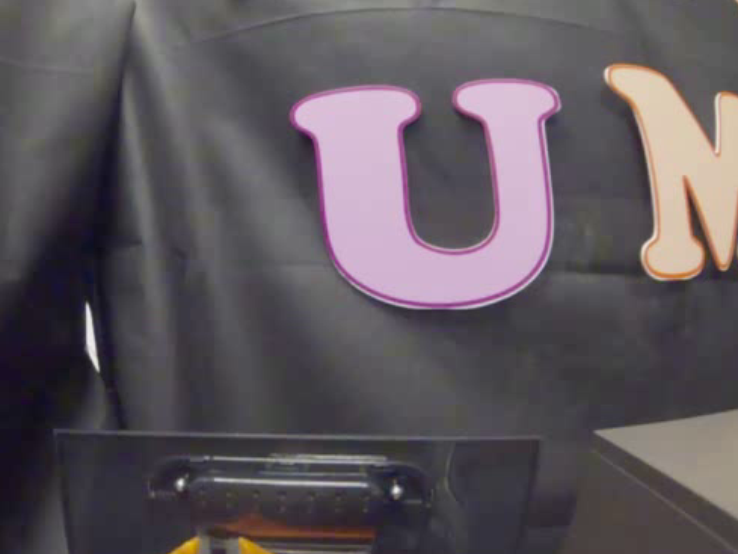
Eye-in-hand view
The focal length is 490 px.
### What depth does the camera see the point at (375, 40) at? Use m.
0.562 m

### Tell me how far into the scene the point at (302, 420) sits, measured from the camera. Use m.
0.566 m

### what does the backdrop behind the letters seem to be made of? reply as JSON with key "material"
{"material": "fabric"}

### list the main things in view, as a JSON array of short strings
["dark fabric backdrop", "letter U cutout", "partly visible second letter cutout", "dark panel with a shiny black fitting", "grey box-like object", "yellow object at the bottom edge"]

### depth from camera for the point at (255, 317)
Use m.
0.580 m

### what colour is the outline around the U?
dark purple / magenta

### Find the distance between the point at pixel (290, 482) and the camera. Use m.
0.278 m

